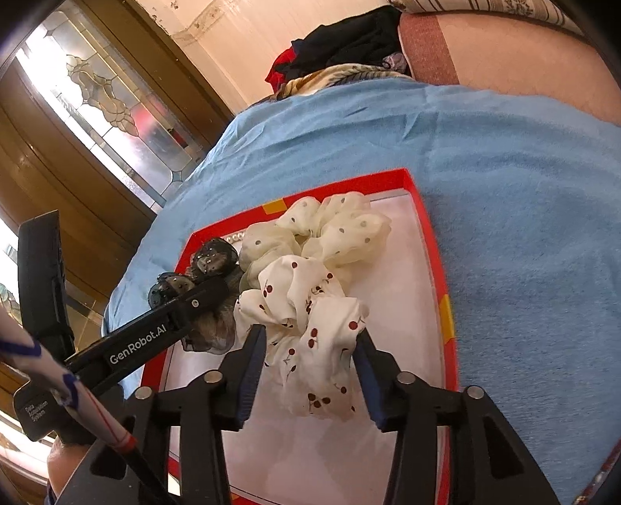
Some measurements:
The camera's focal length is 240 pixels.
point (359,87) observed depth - 16.2 inches
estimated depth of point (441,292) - 4.7 inches
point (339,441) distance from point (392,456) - 1.4 inches
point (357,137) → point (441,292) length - 10.4 inches
